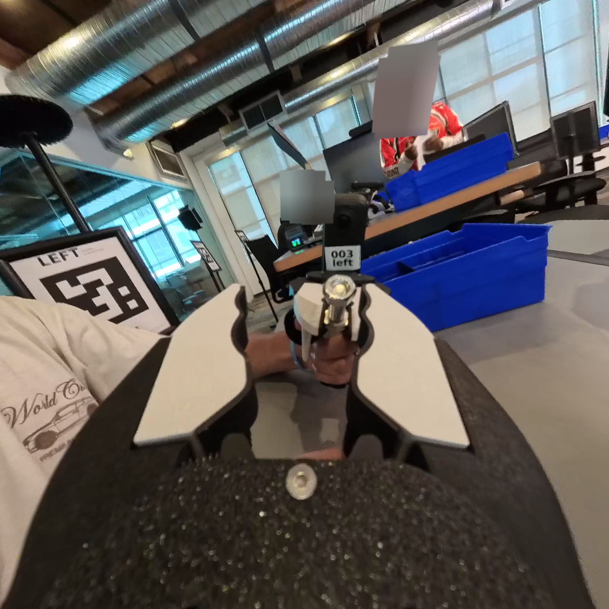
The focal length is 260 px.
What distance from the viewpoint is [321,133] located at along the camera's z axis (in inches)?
178.16

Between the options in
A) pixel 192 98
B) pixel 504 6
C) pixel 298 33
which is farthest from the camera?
pixel 504 6

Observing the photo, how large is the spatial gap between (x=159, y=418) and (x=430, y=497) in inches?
2.45

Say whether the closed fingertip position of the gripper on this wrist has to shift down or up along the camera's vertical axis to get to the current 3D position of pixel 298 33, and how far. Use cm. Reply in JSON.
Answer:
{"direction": "up", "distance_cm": 272.1}

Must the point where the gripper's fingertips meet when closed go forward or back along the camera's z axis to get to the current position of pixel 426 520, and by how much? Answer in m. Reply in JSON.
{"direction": "back", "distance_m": 0.099}

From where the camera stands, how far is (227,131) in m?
4.026

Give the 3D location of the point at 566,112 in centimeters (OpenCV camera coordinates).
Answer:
(173.7, -126.9, 169.1)

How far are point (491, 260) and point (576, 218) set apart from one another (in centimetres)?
128.3

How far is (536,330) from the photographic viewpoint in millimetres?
306

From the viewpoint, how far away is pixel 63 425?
1.054ft

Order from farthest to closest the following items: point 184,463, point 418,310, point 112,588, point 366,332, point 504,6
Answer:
point 504,6, point 418,310, point 366,332, point 184,463, point 112,588

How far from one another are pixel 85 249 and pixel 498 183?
103.5 centimetres

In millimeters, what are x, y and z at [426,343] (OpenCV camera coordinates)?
(42, 14, 88)

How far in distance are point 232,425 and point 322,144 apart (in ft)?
17.653

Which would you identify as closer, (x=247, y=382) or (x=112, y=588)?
(x=112, y=588)

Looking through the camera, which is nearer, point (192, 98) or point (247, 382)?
point (247, 382)

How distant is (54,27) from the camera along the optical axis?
7.573 ft

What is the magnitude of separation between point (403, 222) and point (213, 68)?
3220 millimetres

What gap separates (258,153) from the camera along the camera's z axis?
4788mm

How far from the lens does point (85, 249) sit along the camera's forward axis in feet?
1.937

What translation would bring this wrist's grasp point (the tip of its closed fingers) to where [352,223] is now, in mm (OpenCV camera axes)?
(50, -74, 119)

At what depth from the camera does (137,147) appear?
355.9cm

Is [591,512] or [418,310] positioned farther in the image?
[418,310]

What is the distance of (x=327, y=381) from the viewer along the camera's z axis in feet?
0.893

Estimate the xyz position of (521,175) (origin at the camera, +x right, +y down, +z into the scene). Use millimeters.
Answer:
(564, -333, 663)

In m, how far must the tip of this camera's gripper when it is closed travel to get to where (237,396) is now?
0.083

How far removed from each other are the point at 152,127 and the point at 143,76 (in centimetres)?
50.9
